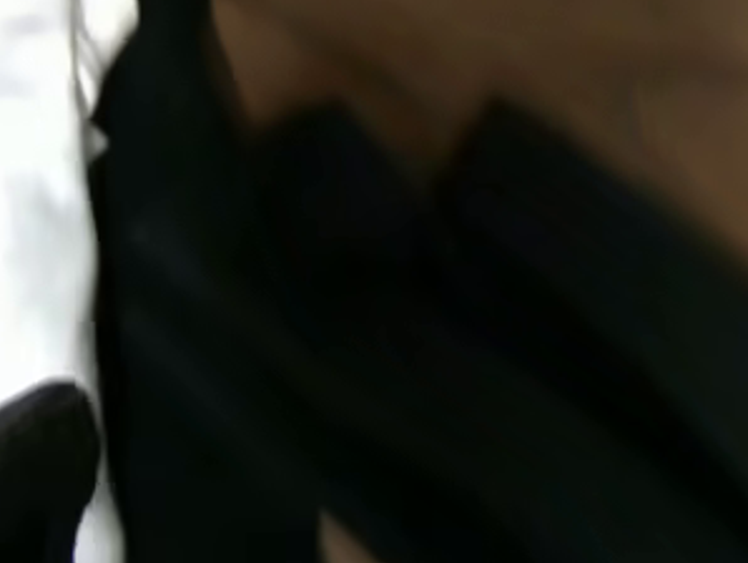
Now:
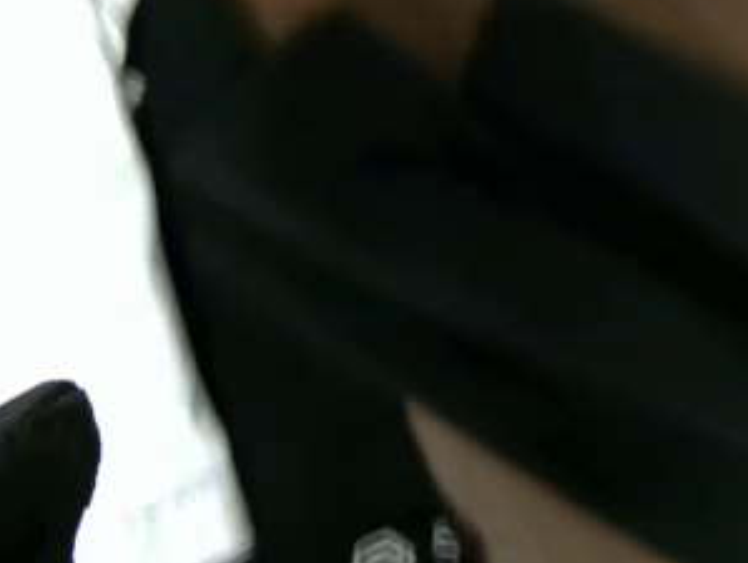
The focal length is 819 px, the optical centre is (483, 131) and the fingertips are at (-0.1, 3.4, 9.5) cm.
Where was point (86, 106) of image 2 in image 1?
[41, 151]
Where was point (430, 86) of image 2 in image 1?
[405, 198]
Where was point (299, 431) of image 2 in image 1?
[204, 539]
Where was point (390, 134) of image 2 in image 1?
[358, 239]
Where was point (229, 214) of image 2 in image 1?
[174, 293]
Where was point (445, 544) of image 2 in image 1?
out of view
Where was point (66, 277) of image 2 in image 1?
out of view
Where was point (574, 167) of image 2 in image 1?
[535, 301]
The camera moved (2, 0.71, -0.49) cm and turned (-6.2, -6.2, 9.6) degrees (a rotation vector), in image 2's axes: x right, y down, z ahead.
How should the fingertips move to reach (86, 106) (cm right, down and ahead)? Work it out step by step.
Match in image 1: (41, 151)
Lens distortion: small
Without the rotation = (41, 151) rotated by (6.2, 6.2, -9.6) degrees = (151, 126)
Disparity in x = 151 - 86 = 65 px
Pixels from centre = 151 - 483 = -332 px
Depth = (focal length · move right - pixels from centre · move ahead) / disparity = (819 · 2 - (-332) · (-0.49)) / 65 = (1638 - 162.68) / 65 = 1475.32 / 65 = 22.7 cm
Right of the camera = (x - centre x) · depth / focal length = (86 - 483) · 22.7 / 819 = -11.0 cm
Down from the camera = (y - centre y) · depth / focal length = (106 - 131) · 22.7 / 819 = -0.7 cm
From the fingertips = (right, down, depth) - fingertips = (-11.0, -0.7, 22.7) - (-0.1, 3.4, 9.5) = (-10.9, -4.1, 13.2) cm
If I closed now, would that point be between the fingertips? no
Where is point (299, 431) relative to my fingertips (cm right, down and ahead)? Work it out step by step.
Match in image 1: (204, 539)
Lens distortion: small
Without the rotation = (204, 539) rotated by (6.2, 6.2, -9.6) degrees = (369, 455)
Disparity in x = 369 - 299 = 70 px
Pixels from centre = 369 - 483 = -114 px
Depth = (focal length · move right - pixels from centre · move ahead) / disparity = (819 · 2 - (-114) · (-0.49)) / 70 = (1638 - 55.86) / 70 = 1582.14 / 70 = 22.6 cm
Right of the camera = (x - centre x) · depth / focal length = (299 - 483) · 22.6 / 819 = -5.1 cm
Down from the camera = (y - centre y) · depth / focal length = (431 - 131) · 22.6 / 819 = 8.3 cm
From the fingertips = (right, down, depth) - fingertips = (-5.1, 8.3, 22.6) - (-0.1, 3.4, 9.5) = (-5.0, 4.9, 13.1) cm
If I closed now, would that point be between the fingertips? no
